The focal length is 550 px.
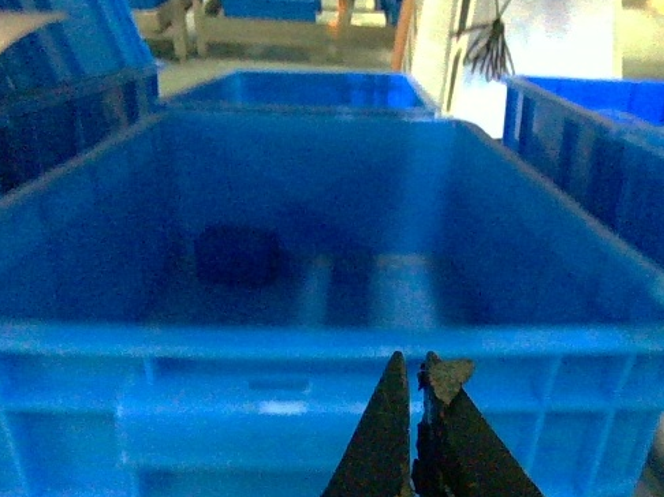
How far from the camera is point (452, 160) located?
56.9 centimetres

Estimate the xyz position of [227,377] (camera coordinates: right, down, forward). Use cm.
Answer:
(-3.5, 4.3, 18.8)

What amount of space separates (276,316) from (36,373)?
1.080 ft

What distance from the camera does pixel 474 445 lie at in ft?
0.246

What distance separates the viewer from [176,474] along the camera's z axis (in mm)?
211

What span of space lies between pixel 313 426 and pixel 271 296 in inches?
14.39

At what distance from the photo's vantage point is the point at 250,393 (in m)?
0.183

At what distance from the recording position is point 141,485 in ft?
0.693

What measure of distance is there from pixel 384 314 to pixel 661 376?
0.331 m

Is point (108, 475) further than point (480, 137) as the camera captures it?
No

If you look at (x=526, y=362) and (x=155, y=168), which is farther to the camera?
(x=155, y=168)

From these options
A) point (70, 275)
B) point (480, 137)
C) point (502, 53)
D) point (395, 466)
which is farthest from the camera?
point (502, 53)

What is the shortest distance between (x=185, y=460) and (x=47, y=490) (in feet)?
0.222

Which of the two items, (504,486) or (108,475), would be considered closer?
(504,486)

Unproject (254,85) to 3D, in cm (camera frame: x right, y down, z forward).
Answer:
(-13.5, -28.9, 99.4)

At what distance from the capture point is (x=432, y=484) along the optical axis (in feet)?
0.266

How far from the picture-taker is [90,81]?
2.411ft

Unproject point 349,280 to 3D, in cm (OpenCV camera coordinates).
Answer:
(1.8, 3.3, 56.9)

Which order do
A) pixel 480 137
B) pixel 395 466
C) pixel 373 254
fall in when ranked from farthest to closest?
1. pixel 373 254
2. pixel 480 137
3. pixel 395 466

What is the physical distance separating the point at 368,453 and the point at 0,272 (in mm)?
273

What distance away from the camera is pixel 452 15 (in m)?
1.246

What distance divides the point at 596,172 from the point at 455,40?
0.732m

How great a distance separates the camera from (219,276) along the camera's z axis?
559 mm
